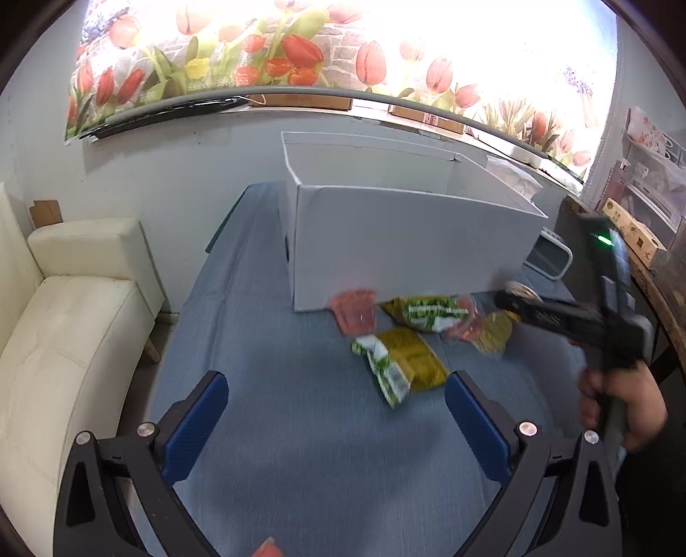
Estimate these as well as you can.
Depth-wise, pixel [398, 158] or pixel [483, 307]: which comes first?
Pixel [483, 307].

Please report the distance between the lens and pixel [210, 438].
Around 14.9 centimetres.

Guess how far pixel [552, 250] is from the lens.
Around 32.8 centimetres.

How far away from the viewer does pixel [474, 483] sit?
Around 14.2 centimetres.

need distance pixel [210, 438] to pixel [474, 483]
Around 19.7 centimetres.

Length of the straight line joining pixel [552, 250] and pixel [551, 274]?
Around 4.6 centimetres.

